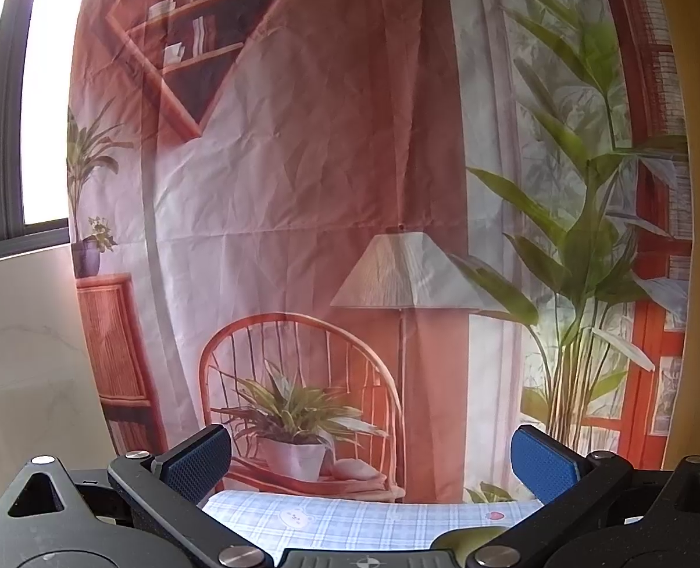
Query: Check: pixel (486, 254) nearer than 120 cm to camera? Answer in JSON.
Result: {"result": true}
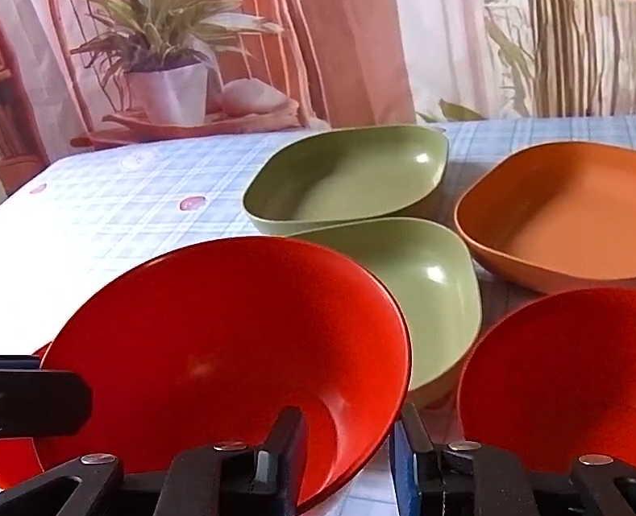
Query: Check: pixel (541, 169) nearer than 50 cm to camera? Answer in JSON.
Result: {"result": true}
